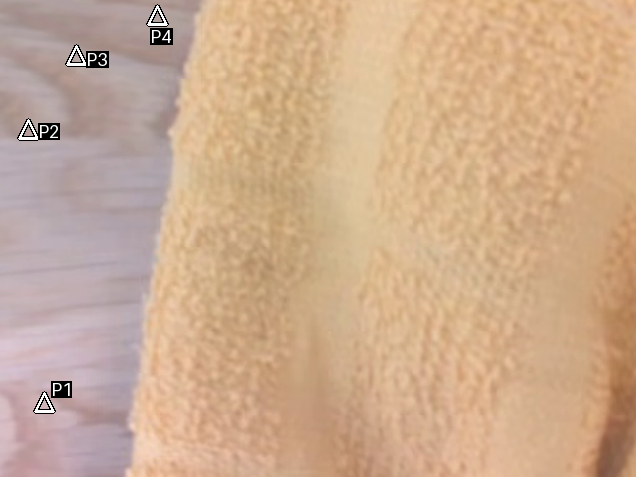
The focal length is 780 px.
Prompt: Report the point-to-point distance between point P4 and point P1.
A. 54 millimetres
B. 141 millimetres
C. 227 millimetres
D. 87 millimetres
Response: D.

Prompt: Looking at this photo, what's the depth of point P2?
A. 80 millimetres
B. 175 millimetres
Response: B.

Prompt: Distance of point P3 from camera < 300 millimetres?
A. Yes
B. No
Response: A.

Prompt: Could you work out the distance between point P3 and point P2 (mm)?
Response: 19 millimetres

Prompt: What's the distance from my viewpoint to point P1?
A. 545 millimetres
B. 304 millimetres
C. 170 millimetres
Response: C.

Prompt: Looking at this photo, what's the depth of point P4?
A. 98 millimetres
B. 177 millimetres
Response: B.

